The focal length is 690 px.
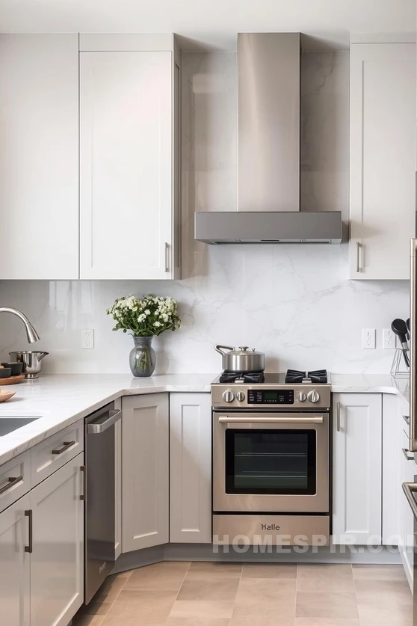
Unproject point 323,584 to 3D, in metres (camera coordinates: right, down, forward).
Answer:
(0.54, 1.27, 3.23)

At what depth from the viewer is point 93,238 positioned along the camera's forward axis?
3.64 meters

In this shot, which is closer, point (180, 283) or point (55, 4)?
point (55, 4)

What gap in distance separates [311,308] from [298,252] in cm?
33

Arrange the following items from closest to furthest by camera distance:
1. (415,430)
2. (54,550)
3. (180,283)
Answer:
(415,430) → (54,550) → (180,283)

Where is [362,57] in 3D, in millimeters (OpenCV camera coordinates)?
(801, -1332, 3615)

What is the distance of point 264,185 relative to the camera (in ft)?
11.9

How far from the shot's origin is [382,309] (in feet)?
12.8

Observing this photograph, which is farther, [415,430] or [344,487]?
[344,487]

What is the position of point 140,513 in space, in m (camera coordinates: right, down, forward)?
(-0.34, 0.99, 3.41)

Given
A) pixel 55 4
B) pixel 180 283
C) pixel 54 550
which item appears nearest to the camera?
pixel 54 550

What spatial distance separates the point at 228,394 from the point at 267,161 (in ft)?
4.06

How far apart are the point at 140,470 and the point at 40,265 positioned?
118 cm

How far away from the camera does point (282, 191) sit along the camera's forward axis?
363 cm

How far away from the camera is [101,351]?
4.02 m

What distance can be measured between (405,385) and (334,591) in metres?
1.03

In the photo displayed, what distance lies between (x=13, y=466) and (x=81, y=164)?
80.5 inches

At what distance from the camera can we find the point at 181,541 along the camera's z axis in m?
3.49

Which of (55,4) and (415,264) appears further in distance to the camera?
(55,4)

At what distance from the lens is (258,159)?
364 centimetres

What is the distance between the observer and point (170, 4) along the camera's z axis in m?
3.24

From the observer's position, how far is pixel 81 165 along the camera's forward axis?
143 inches

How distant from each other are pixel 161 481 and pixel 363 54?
95.9 inches
